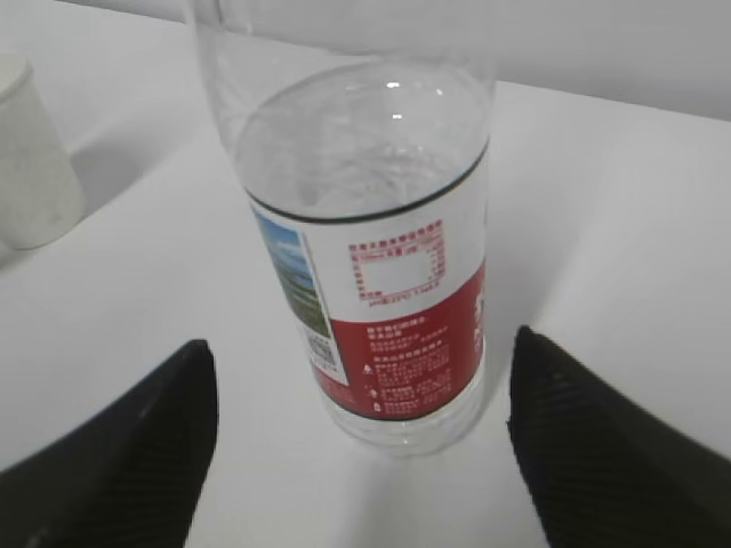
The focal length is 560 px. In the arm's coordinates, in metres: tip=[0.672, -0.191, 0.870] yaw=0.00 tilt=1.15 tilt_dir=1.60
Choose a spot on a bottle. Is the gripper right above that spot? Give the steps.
Bottle: pixel (366, 252)
Going straight down, the gripper lands at: (381, 517)
Gap right in the image ≈ 0.002 m
Gap up in the image ≈ 0.024 m
Image right, in the arm's axes = (cos(yaw), sin(yaw)) = (cos(0.00), sin(0.00)) = (1.000, 0.000)
Image up, in the arm's axes = (-sin(yaw), cos(yaw)) = (0.000, 1.000)
Move = gap right · image right + gap up · image up = 0.002 · (1.000, 0.000) + 0.024 · (0.000, 1.000) = (0.002, 0.024) m
New position = tip + move = (0.672, -0.191) + (0.002, 0.024) = (0.674, -0.167) m
Distance to move = √(0.002² + 0.024²) = 0.024 m
Lined up (within 0.02 m)? 0.024 ≥ 0.02, so no
